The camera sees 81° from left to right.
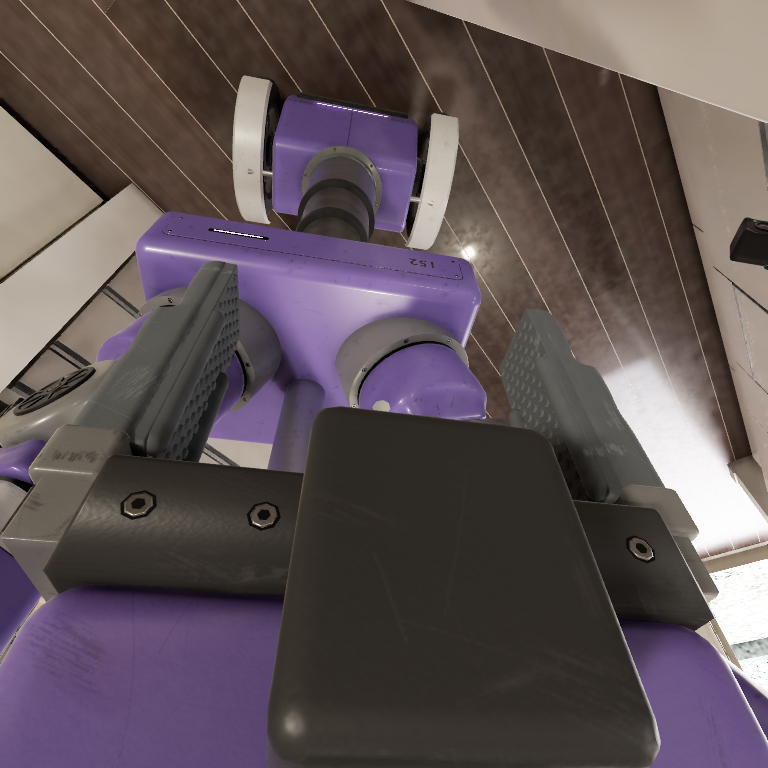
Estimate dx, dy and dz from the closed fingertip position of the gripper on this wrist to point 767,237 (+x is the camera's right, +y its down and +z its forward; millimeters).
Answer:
(253, -75, 140)

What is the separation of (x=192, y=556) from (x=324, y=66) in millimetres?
1505

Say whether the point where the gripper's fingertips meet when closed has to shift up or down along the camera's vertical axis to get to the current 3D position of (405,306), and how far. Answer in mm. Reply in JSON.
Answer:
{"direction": "up", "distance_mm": 65}

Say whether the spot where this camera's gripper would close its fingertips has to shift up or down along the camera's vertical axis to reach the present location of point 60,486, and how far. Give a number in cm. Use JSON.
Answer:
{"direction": "down", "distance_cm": 3.9}

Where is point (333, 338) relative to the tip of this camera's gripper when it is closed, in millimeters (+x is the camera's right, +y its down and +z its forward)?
(-58, -32, 379)

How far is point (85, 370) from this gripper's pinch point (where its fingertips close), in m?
0.367

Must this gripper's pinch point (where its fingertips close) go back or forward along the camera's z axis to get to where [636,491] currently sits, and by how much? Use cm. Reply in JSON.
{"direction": "back", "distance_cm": 6.1}

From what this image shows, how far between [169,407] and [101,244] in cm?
139.9

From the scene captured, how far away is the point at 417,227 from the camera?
3.957 feet

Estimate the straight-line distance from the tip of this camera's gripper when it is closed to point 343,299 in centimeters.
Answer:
35.4

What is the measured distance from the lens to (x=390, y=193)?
1122 millimetres

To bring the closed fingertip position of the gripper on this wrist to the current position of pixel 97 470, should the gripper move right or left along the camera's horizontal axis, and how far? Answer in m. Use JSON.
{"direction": "left", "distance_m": 0.048}

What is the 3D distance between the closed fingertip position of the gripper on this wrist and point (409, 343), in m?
0.343

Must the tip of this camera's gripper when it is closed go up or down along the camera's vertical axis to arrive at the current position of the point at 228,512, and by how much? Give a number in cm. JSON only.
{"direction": "down", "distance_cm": 4.1}

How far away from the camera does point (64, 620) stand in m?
0.052

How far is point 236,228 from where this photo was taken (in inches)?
20.19

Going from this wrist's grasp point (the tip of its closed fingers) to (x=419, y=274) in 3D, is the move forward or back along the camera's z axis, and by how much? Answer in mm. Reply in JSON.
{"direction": "forward", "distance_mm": 351}

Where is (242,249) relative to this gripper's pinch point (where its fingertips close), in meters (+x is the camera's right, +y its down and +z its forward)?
(-0.149, -0.121, 0.324)

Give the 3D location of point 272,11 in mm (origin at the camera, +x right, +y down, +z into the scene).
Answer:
(-290, -970, 1178)

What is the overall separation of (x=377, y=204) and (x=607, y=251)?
95.1 centimetres
